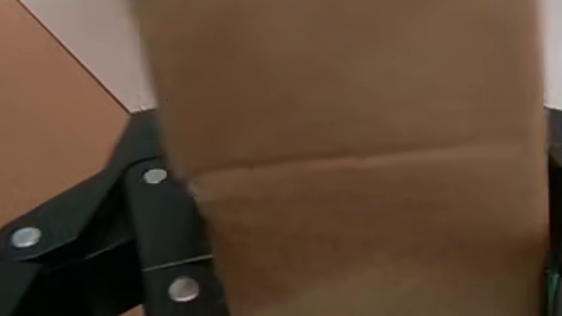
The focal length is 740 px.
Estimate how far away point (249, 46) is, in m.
0.10
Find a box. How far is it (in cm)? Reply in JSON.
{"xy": [416, 162], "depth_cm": 10.8}
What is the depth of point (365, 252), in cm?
11.6
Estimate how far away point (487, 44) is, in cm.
9.8
